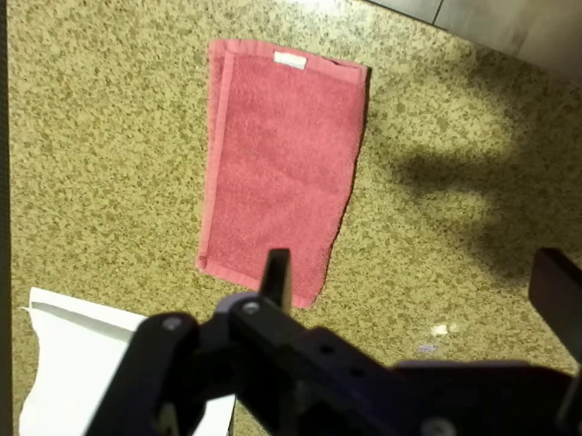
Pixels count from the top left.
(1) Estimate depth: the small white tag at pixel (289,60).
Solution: 39.9cm
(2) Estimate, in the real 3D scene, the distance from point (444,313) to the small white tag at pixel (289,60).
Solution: 31.1cm
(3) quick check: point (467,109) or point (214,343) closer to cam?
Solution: point (214,343)
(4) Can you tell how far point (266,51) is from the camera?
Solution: 40.2cm
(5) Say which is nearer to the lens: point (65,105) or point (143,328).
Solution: point (143,328)
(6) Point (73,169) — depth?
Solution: 51.3cm
